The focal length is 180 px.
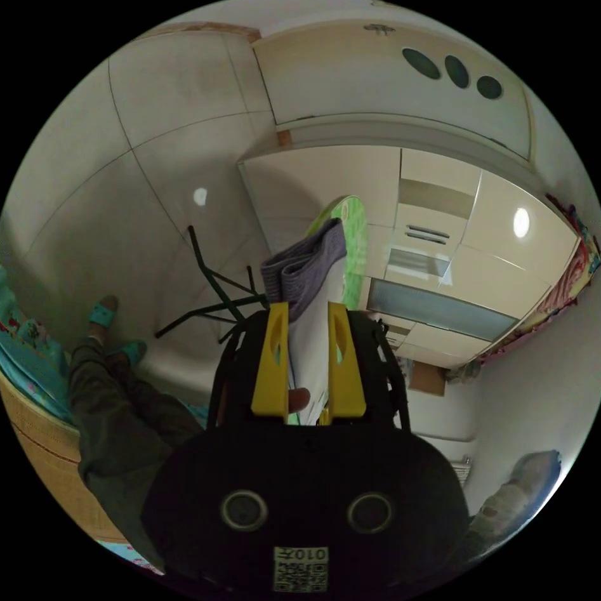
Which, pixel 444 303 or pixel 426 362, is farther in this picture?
pixel 426 362

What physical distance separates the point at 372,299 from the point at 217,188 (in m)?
1.484

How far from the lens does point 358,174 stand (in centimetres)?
75.0

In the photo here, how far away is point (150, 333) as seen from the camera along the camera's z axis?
74.3 cm

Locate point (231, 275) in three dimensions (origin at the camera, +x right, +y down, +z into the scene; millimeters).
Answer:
(-497, -184, 1219)

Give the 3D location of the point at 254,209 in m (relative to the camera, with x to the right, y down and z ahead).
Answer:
(-0.352, -0.691, 1.235)

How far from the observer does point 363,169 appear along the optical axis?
71.6 centimetres

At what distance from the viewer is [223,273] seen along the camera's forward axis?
3.772 ft

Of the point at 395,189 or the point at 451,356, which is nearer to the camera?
the point at 395,189

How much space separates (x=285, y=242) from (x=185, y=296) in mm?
850

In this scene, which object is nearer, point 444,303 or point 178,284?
point 178,284

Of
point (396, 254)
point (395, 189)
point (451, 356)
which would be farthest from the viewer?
point (451, 356)

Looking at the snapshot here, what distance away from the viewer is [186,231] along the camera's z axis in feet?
2.693

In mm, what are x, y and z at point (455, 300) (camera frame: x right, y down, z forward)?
(1222, -11, 1081)

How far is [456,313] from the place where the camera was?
1.178 meters

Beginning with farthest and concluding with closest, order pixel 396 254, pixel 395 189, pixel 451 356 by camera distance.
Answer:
pixel 451 356, pixel 396 254, pixel 395 189

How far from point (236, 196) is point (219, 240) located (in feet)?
1.088

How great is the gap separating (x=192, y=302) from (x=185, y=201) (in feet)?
1.916

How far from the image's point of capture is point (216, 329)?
1180 millimetres

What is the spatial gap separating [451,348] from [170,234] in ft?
9.025

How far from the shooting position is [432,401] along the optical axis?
2016mm

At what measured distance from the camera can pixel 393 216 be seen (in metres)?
0.854

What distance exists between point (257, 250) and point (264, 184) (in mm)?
537
